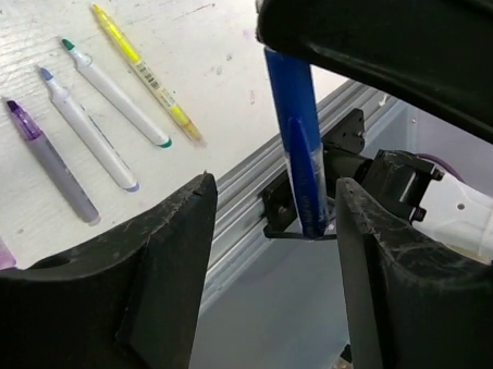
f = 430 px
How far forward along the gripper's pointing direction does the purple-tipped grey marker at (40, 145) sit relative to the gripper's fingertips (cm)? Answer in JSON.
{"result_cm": 7.8}
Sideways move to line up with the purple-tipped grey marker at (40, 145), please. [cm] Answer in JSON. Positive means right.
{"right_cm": -14.7}
